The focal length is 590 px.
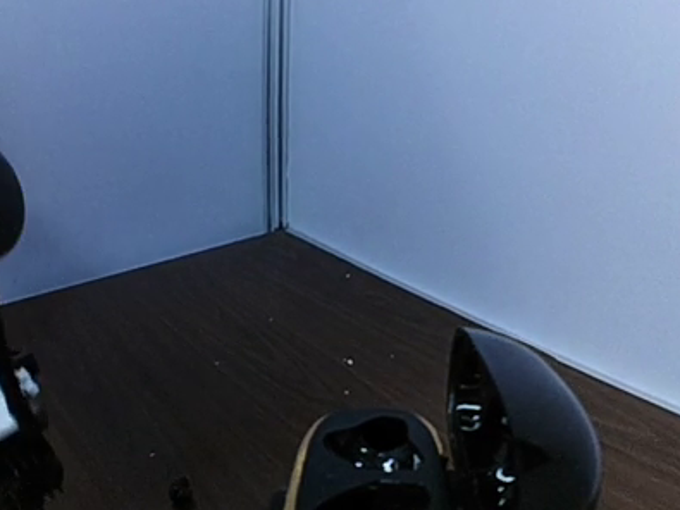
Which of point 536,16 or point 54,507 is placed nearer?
point 54,507

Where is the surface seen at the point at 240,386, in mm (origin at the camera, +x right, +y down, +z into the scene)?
(-101, 134, 577)

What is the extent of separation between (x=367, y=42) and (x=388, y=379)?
1.496 feet

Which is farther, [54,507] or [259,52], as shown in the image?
[259,52]

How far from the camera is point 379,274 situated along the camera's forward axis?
0.836m

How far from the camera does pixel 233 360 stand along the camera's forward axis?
24.47 inches

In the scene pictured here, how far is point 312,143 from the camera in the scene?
917 mm

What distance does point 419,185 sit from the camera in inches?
30.03

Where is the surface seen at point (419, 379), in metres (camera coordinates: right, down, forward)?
(0.082, 0.131, 0.598)

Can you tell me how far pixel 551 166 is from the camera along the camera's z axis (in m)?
0.608

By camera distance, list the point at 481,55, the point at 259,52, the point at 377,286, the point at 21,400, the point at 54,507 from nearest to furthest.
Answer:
1. the point at 21,400
2. the point at 54,507
3. the point at 481,55
4. the point at 377,286
5. the point at 259,52

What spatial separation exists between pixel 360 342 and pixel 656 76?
429 millimetres

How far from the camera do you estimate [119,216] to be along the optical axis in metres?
0.834

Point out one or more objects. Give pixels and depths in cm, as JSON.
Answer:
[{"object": "open charging case", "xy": [377, 500], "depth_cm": 8.1}]

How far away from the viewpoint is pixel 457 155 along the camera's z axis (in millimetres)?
705

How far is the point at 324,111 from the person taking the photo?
874 mm

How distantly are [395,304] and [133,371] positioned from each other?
34.0 cm

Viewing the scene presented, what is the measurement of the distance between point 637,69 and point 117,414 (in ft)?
1.992
